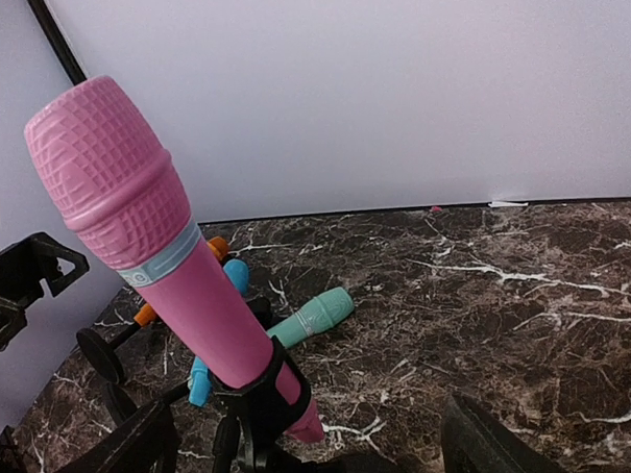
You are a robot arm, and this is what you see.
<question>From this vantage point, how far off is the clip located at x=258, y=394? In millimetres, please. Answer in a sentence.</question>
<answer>Relative to the camera, the clip located at x=258, y=394 sits at a depth of 153 mm.</answer>
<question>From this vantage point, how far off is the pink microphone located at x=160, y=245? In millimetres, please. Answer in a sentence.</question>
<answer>Relative to the camera, the pink microphone located at x=160, y=245 sits at a depth of 110 mm.</answer>
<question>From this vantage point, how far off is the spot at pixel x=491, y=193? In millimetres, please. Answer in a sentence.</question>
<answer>Relative to the camera, the spot at pixel x=491, y=193 sits at a depth of 530 mm.</answer>
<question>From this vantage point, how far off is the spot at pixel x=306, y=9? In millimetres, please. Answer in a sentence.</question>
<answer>Relative to the camera, the spot at pixel x=306, y=9 sits at a depth of 452 mm.</answer>
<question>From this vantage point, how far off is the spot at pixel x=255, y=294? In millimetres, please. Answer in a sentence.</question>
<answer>Relative to the camera, the spot at pixel x=255, y=294 sits at a depth of 573 mm.</answer>
